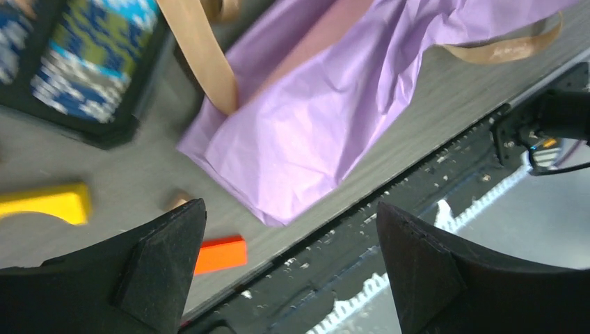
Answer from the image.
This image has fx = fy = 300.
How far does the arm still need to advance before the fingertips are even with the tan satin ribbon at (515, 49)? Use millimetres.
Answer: ~282 mm
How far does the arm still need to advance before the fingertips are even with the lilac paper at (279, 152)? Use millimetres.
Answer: ~87 mm
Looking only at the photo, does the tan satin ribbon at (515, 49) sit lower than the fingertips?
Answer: no
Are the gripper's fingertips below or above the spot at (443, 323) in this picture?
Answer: above
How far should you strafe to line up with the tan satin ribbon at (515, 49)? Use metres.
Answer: 0.289 m to the right
